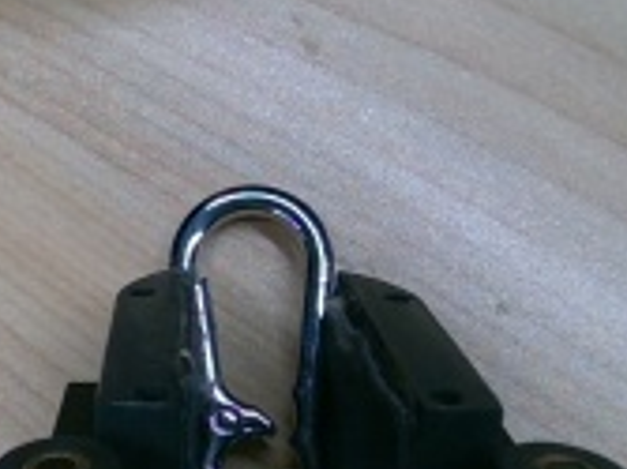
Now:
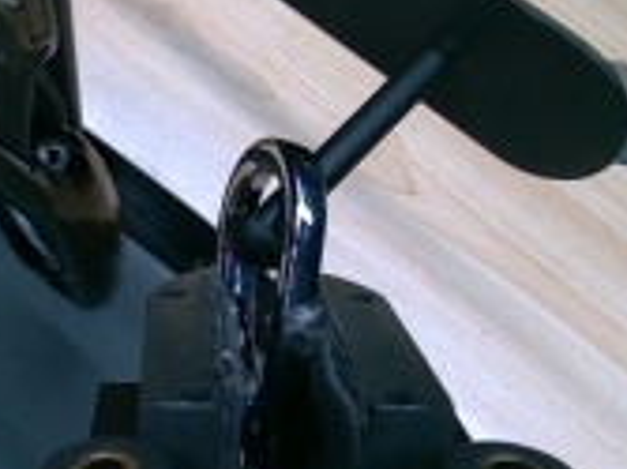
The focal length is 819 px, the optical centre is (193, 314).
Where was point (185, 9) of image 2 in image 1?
out of view
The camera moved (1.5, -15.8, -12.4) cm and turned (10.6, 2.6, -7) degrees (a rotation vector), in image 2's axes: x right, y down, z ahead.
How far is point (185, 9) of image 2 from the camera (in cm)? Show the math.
Same point in image 1: out of view, so can't triangulate
Estimated depth ≈ 33.4 cm
